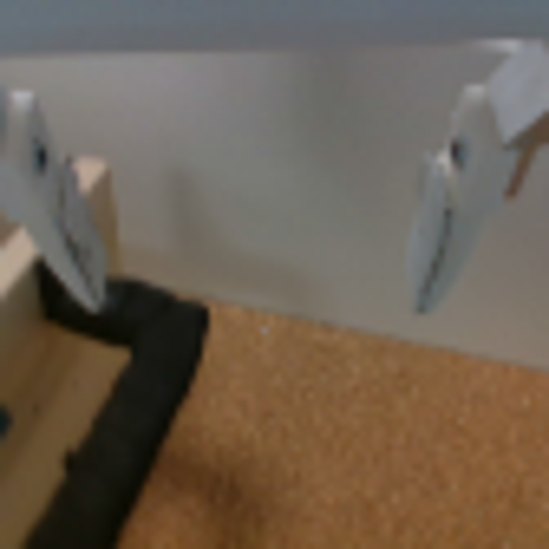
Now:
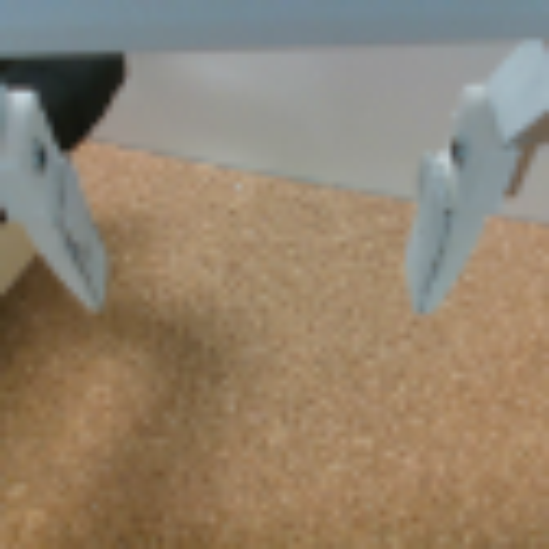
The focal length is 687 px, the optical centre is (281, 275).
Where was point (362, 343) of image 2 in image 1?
[377, 486]
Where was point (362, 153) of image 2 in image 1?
[369, 303]
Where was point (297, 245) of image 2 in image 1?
[317, 388]
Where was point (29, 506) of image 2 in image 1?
out of view
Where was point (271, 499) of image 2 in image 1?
out of view
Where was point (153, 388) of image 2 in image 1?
[209, 537]
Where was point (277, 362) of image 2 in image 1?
[308, 508]
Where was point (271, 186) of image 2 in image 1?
[291, 327]
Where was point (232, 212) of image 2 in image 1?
[260, 356]
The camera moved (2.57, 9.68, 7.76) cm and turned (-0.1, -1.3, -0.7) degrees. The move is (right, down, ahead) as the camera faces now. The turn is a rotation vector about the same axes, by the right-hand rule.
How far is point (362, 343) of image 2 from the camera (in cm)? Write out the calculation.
Same point in image 1: (377, 486)
Lens distortion: small
Corrected for the turn = (377, 486) rotated by (0.1, 1.3, 0.7) degrees = (390, 487)
Shift in y = 487 - 343 = 144 px
Pixels from centre = 487 - 275 = 212 px
Depth = (focal length * move down - pixels from centre * move ahead) / shift = (687 * 9.68 - 212 * 7.76) / 144 = (6650.16 - 1645.12) / 144 = 5005.04 / 144 = 34.8 cm
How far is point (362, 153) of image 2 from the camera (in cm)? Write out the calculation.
Same point in image 1: (369, 303)
Lens distortion: small
Corrected for the turn = (369, 303) rotated by (0.1, 1.3, 0.7) degrees = (385, 303)
Shift in y = 303 - 153 = 150 px
Pixels from centre = 303 - 275 = 28 px
Depth = (focal length * move down - pixels from centre * move ahead) / shift = (687 * 9.68 - 28 * 7.76) / 150 = (6650.16 - 217.28) / 150 = 6432.88 / 150 = 42.9 cm
